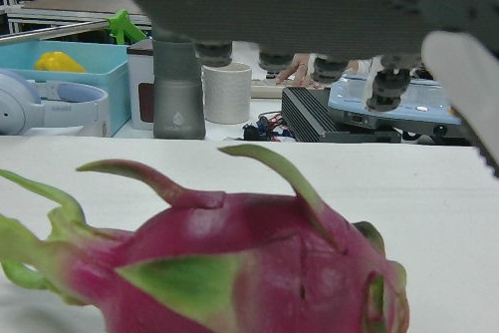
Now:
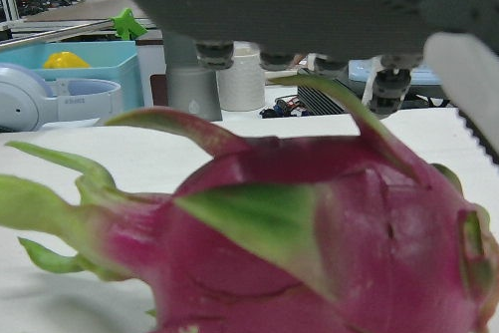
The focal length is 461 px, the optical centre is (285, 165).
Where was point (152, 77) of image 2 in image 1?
[141, 85]
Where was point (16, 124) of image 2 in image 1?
[3, 127]
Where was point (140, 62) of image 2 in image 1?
[130, 70]
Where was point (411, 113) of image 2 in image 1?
[380, 147]
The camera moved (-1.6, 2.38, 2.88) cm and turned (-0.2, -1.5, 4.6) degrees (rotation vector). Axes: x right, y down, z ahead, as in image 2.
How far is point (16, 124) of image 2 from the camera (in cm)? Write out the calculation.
Match in image 1: (3, 127)
Lens distortion: small
With the camera's turn undone = (3, 127) rotated by (0.2, 1.5, -4.6) degrees = (17, 148)
Shift in y = 148 - 124 = 24 px
Pixels from centre = 148 - 165 = -17 px
Depth = (focal length * move down - pixels from centre * move ahead) / shift = (461 * 2.38 - (-17) * 2.88) / 24 = (1097.18 - (-48.96)) / 24 = 1146.14 / 24 = 47.8 cm
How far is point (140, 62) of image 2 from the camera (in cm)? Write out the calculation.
Match in image 1: (130, 70)
Lens distortion: small
With the camera's turn undone = (130, 70) rotated by (0.2, 1.5, -4.6) degrees = (136, 81)
Shift in y = 81 - 62 = 19 px
Pixels from centre = 81 - 165 = -84 px
Depth = (focal length * move down - pixels from centre * move ahead) / shift = (461 * 2.38 - (-84) * 2.88) / 19 = (1097.18 - (-241.92)) / 19 = 1339.1 / 19 = 70.5 cm
